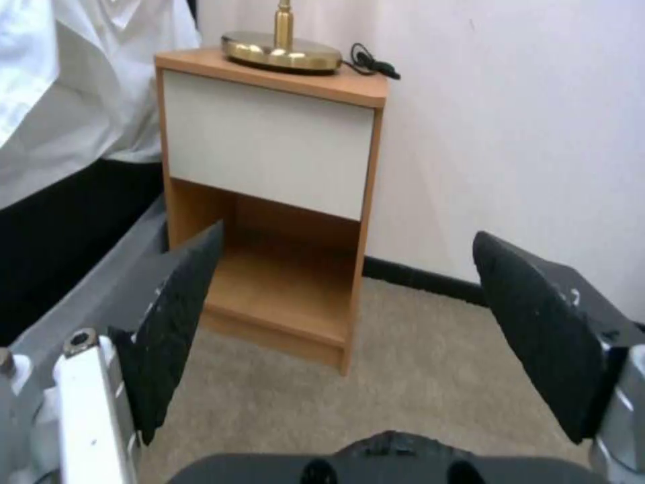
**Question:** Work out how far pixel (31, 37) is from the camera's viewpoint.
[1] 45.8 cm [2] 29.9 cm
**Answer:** [2] 29.9 cm

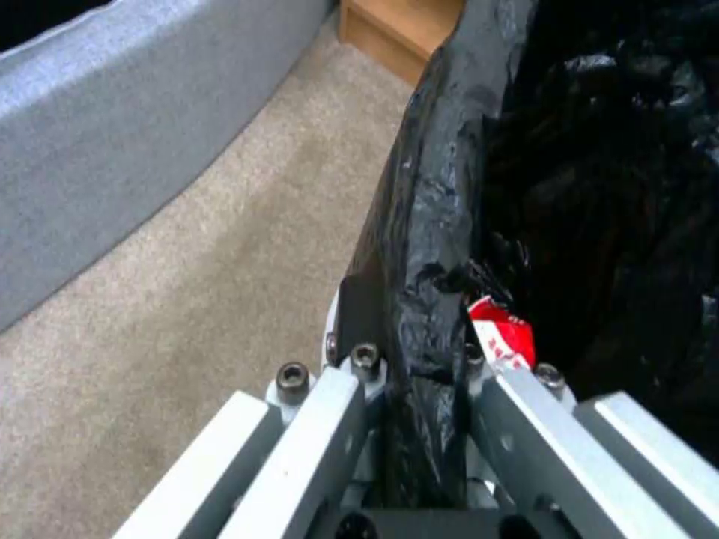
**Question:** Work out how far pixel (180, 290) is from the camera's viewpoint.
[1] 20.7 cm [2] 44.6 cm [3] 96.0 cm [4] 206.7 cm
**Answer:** [2] 44.6 cm

